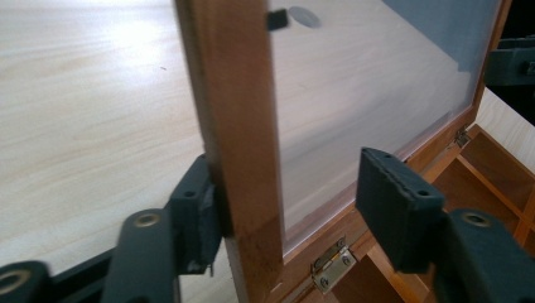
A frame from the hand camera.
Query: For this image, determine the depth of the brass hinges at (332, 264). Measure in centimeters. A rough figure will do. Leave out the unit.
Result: 11
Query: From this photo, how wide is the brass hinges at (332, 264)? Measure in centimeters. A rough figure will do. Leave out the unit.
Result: 1
